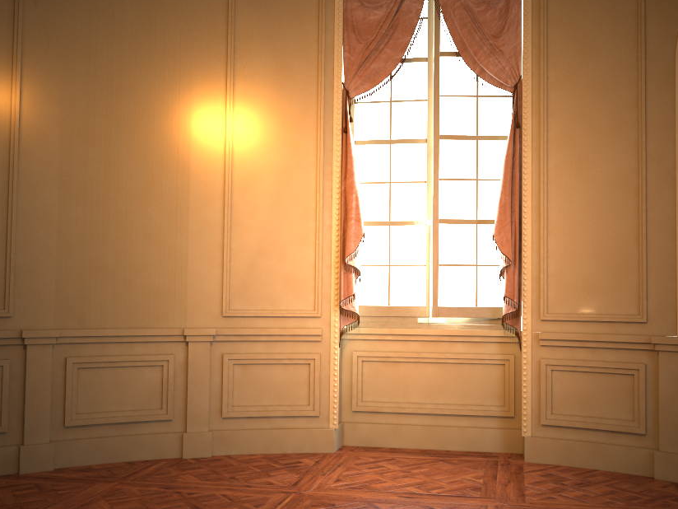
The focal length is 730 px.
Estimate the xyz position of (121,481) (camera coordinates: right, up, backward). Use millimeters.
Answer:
(-1297, -1356, -4431)

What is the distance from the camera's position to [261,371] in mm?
5249

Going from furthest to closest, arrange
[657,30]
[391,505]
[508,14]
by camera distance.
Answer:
[508,14] > [657,30] > [391,505]

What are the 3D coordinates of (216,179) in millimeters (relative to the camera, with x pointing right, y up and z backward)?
(-866, 529, -5270)

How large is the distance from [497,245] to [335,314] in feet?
4.14

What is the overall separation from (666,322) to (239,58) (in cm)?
345

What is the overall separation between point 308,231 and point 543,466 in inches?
90.7

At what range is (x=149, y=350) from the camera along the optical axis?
16.7 ft

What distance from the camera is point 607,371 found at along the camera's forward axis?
467cm

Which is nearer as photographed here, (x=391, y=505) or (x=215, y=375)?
(x=391, y=505)

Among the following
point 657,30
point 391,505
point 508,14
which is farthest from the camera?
point 508,14

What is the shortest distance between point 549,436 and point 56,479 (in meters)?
3.15

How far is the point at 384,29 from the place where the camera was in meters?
5.32

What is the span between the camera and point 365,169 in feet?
18.3

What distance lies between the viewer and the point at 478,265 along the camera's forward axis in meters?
5.28

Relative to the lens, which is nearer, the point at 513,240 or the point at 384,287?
the point at 513,240

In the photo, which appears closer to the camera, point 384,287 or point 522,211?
point 522,211

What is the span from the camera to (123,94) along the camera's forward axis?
510cm

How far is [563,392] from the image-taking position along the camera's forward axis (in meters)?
4.83

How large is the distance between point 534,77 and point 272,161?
6.41 ft

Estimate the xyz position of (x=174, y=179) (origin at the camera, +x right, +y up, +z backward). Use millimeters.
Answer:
(-1147, 519, -5189)

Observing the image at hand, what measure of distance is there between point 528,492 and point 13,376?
3.23 meters

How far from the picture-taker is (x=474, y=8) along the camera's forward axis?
17.3 ft
